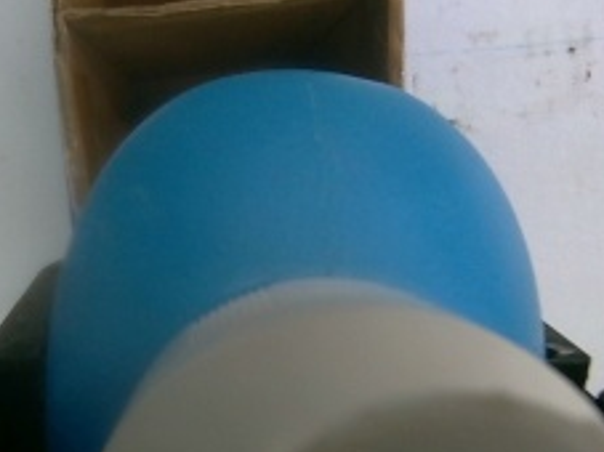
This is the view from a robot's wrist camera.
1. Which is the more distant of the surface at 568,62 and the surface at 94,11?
the surface at 568,62
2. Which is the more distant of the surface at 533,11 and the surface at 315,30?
the surface at 533,11
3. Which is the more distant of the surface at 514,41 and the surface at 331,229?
the surface at 514,41
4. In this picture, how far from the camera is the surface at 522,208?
35.9 centimeters
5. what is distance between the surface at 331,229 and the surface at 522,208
30.3 centimeters
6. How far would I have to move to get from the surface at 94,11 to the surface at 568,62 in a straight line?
28.6 centimeters
